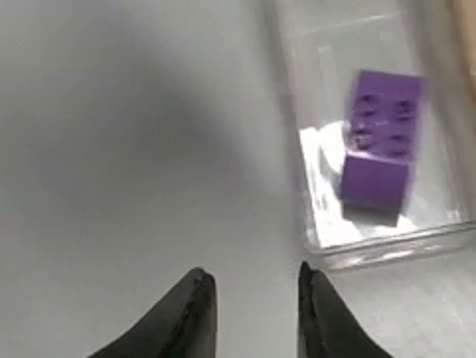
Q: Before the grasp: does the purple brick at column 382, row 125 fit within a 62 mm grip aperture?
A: Yes
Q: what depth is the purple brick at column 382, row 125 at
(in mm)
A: 342 mm
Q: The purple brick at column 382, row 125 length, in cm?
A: 6.1 cm
